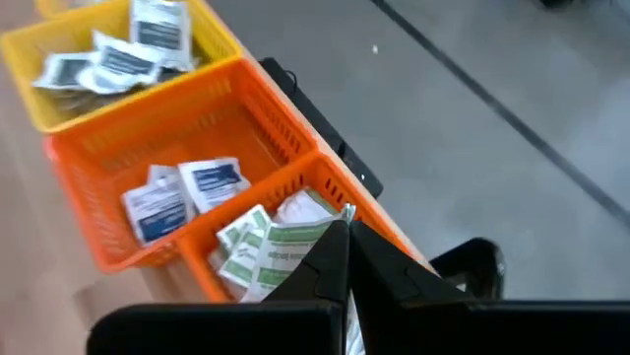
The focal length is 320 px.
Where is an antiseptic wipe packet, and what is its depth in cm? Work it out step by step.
Position in the image: (215, 181)
Opposite edges: (187, 191), (237, 164)
Size in the image = √((237 - 187)² + (191 - 164)²) = 57 px
Real size ≈ 4.7 cm
Distance = focal length · real size / size in the image = 320 · 4.7 / 57 = 26.4 cm
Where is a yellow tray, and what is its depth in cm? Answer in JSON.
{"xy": [60, 35], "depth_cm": 26.2}
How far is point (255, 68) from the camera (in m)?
0.258
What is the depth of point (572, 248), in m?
1.232
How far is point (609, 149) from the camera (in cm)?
149.1
